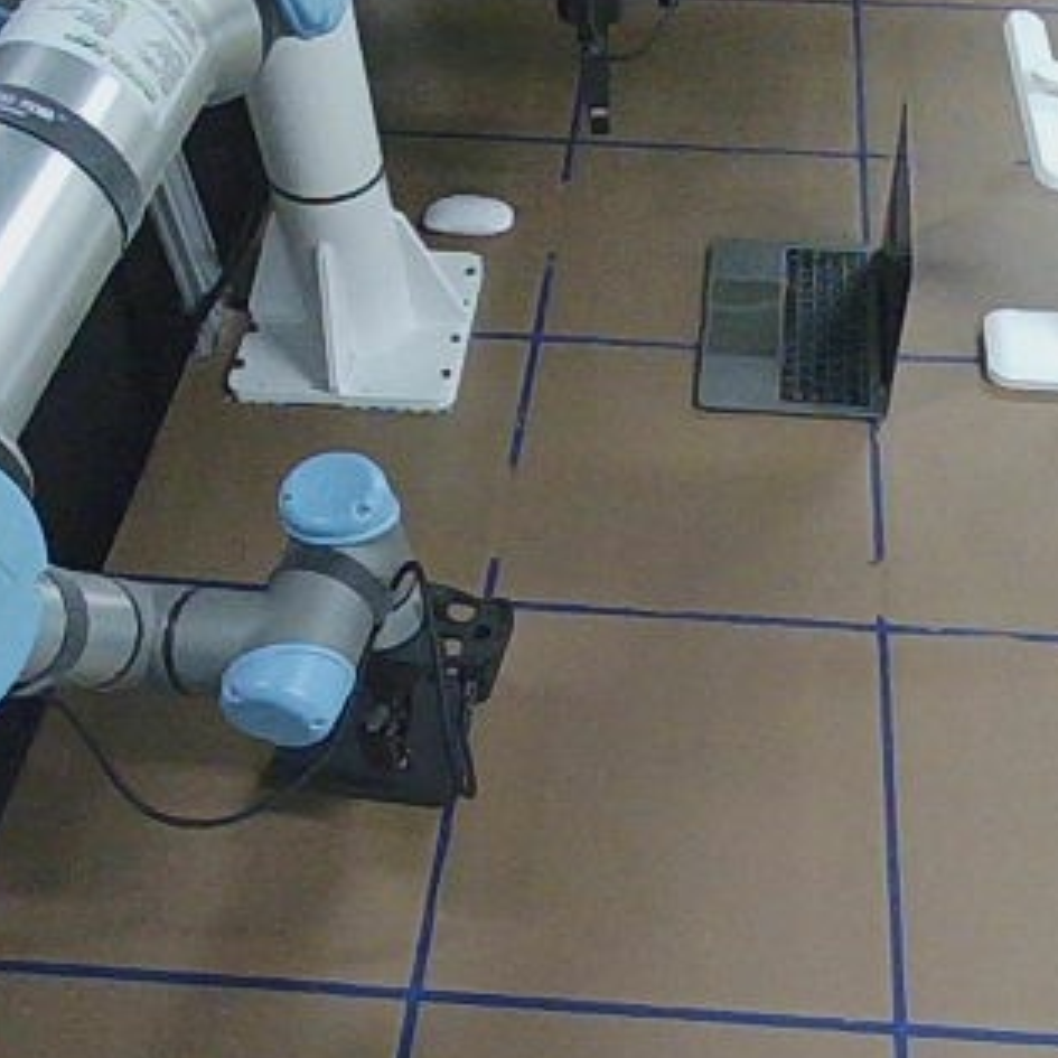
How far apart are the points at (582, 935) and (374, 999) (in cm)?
17.9
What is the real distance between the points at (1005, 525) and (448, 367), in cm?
65.2
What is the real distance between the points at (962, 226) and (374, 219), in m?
0.758
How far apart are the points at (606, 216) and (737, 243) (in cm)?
18.0
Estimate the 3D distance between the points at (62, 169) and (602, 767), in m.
0.729
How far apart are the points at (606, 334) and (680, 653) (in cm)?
47.4
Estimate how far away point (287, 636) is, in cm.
79.5
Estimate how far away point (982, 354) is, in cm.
146.2
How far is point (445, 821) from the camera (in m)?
1.115
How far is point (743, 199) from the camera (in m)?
1.643
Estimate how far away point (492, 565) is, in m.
1.284
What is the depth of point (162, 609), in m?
0.817
